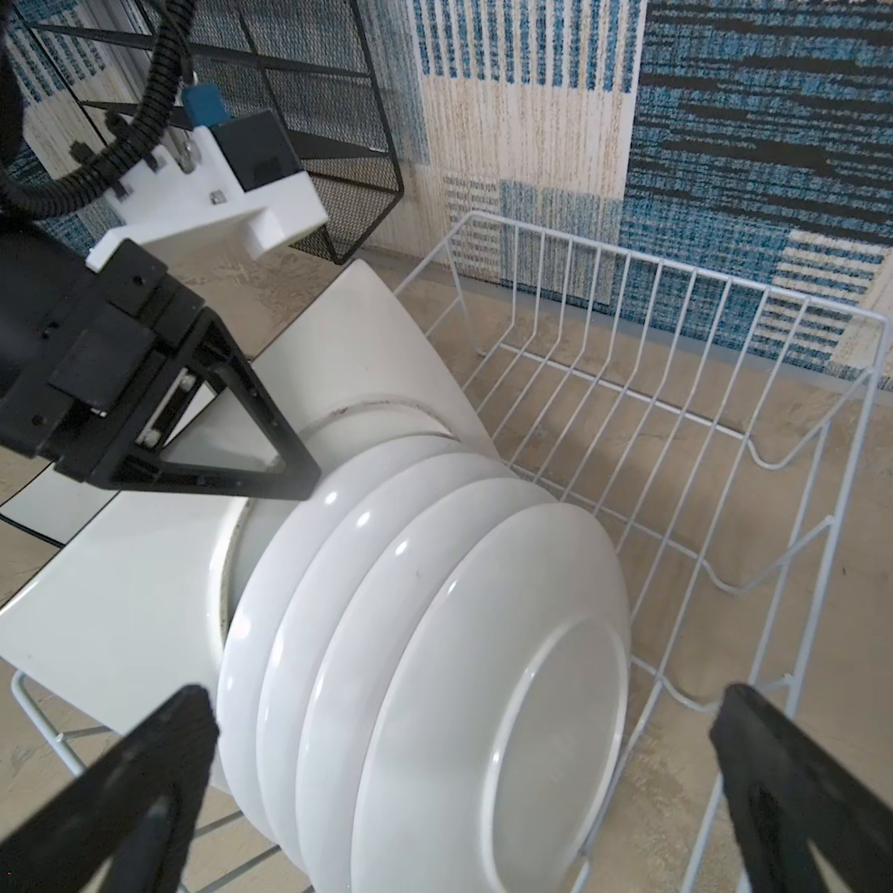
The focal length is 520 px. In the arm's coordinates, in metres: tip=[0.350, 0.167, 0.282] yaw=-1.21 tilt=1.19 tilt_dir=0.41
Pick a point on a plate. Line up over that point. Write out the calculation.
Plate: pixel (425, 552)
Where the gripper would land: (502, 817)
Gap right in the image ≈ -0.020 m
Gap up in the image ≈ 0.069 m
Image right, in the arm's axes = (cos(yaw), sin(yaw)) = (cos(-1.21), sin(-1.21)) = (0.353, -0.936)
Image up, in the arm's axes = (-sin(yaw), cos(yaw)) = (0.936, 0.353)
Move = gap right · image right + gap up · image up = -0.020 · (0.353, -0.936) + 0.069 · (0.936, 0.353) = (0.058, 0.043) m
Goal = tip + move = (0.350, 0.167) + (0.058, 0.043) = (0.408, 0.210) m
Distance to move = √(0.058² + 0.043²) = 0.072 m
Lined up before the move (within 0.02 m)? 0.072 ≥ 0.02, so no
